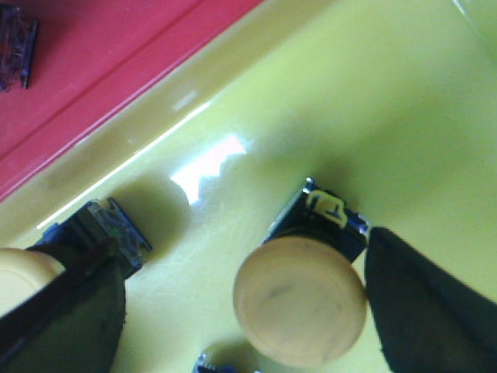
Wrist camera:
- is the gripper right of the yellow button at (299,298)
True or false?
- false
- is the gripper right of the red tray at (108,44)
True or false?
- true
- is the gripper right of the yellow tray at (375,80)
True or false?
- false
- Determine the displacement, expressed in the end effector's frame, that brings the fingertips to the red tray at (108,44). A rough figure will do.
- left: 6 centimetres, up: 4 centimetres, forward: 11 centimetres
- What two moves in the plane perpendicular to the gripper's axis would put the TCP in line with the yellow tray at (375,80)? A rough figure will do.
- right: 6 centimetres, up: 3 centimetres
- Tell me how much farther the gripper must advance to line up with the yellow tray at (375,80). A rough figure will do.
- roughly 9 centimetres
